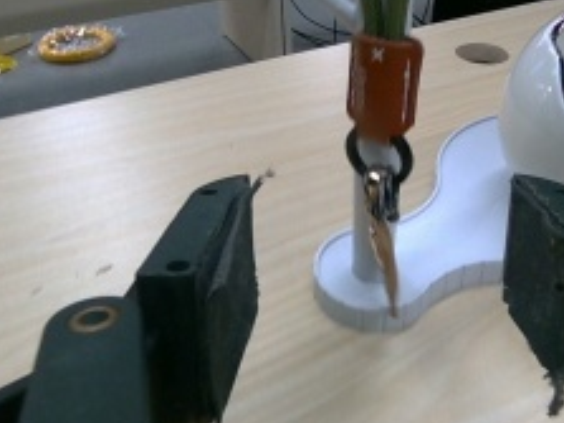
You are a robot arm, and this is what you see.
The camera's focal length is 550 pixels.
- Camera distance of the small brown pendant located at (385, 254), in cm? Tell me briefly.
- Estimated at 22.2 centimetres.
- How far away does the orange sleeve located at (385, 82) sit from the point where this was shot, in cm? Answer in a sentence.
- I'd estimate 17.9 centimetres.
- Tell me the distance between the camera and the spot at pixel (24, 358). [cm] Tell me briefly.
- About 26.2 centimetres.
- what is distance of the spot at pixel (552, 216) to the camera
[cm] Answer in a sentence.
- The depth is 8.5 centimetres.
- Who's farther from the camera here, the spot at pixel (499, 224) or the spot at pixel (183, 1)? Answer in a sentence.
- It's the spot at pixel (183, 1).
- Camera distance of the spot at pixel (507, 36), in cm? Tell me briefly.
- Estimated at 53.2 centimetres.
